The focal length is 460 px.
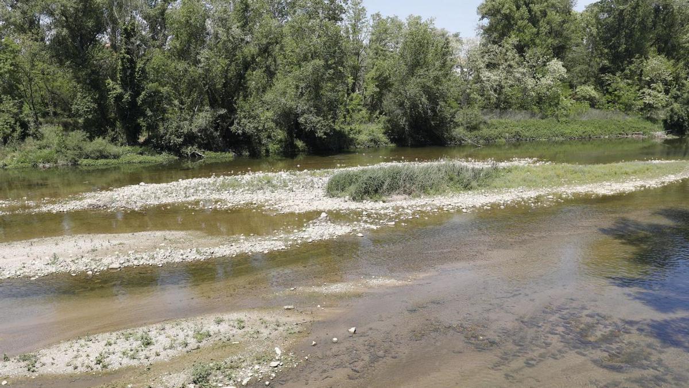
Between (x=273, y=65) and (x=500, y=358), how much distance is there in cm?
4710

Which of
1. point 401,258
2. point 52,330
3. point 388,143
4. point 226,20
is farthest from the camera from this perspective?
point 388,143

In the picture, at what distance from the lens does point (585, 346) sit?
405 inches

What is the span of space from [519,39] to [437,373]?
222 feet

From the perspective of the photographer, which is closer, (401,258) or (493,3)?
(401,258)

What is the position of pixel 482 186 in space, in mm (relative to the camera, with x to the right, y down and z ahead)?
(7996, -432, 26578)

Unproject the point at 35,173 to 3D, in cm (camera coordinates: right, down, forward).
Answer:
(-2706, -181, 4025)

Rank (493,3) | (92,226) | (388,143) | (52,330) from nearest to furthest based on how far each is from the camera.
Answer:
(52,330) → (92,226) → (388,143) → (493,3)

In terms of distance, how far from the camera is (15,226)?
74.2 ft

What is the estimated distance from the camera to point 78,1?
46062mm

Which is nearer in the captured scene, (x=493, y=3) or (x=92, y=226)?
(x=92, y=226)

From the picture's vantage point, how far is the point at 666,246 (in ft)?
56.3

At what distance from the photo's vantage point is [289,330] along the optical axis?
11.2m

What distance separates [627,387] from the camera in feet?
29.0

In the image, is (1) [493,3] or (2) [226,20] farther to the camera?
(1) [493,3]

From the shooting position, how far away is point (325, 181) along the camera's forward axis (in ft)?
94.4

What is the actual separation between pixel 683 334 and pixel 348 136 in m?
45.3

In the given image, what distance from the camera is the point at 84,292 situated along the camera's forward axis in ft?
46.5

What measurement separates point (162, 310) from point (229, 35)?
1562 inches

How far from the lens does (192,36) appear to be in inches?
1815

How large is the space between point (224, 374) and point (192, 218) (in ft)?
47.7

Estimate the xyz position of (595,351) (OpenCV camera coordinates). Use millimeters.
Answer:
(5516, 3454, 10078)

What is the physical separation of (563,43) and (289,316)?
242 feet
